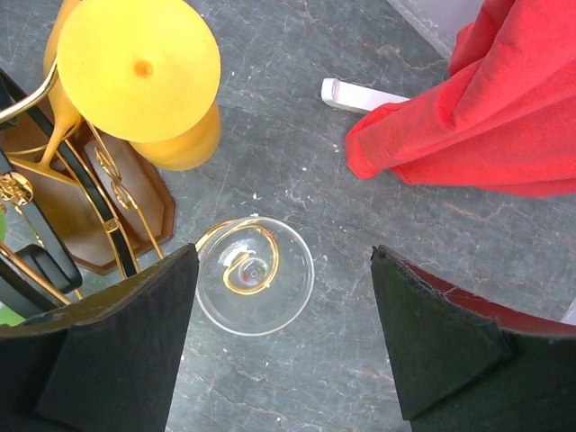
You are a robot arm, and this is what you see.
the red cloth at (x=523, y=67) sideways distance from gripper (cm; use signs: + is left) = -13
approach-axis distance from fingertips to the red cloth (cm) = 10
